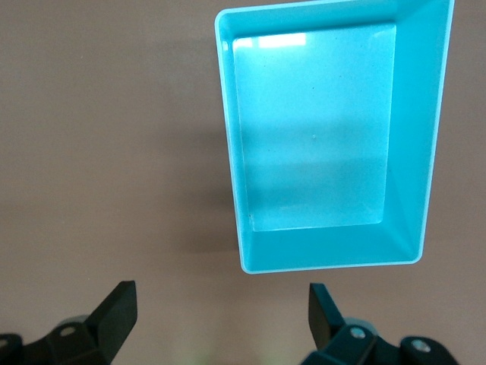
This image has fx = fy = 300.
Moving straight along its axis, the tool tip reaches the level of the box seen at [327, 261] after 23 cm.
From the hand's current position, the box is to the right.
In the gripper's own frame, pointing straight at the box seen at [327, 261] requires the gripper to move down.
